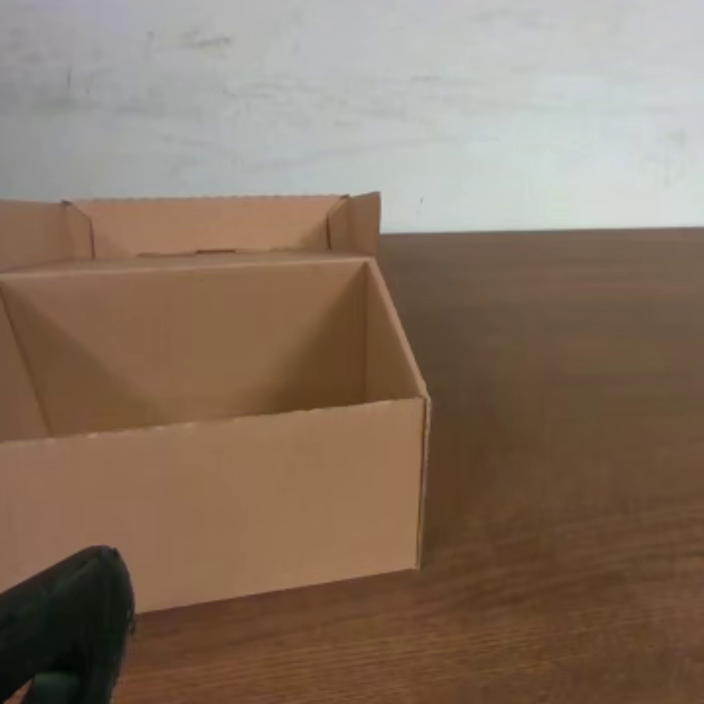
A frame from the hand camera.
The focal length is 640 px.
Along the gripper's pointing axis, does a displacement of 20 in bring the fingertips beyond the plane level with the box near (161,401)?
yes
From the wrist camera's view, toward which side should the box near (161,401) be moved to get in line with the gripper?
right
